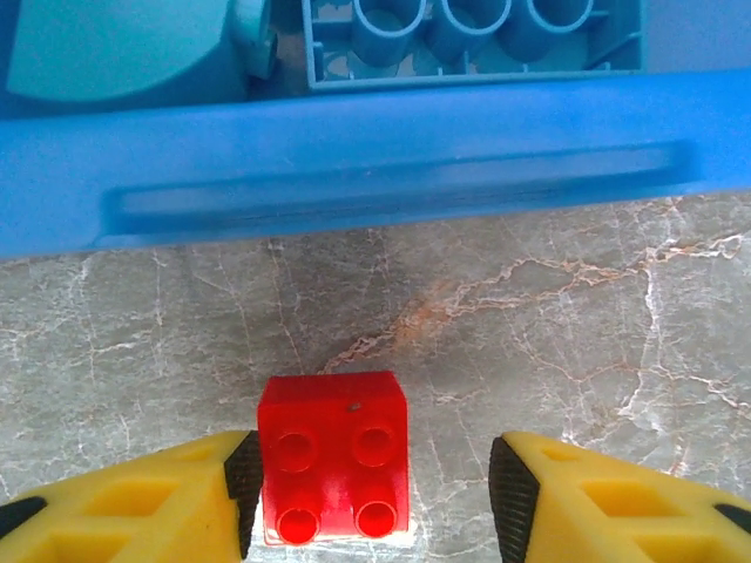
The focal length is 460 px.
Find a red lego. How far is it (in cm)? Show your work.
Pixel: (332, 431)
Edges: (330, 375), (337, 536)
Size in pixels = sqrt((337 - 330)**2 + (536 - 375)**2) = 161 px
Actual size ~ 3.4 cm
Distance = focal length * actual size / size in pixels = 460 * 3.4 / 161 = 9.7 cm
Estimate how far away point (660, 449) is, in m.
0.126
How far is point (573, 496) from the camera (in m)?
0.065
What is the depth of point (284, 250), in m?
0.111
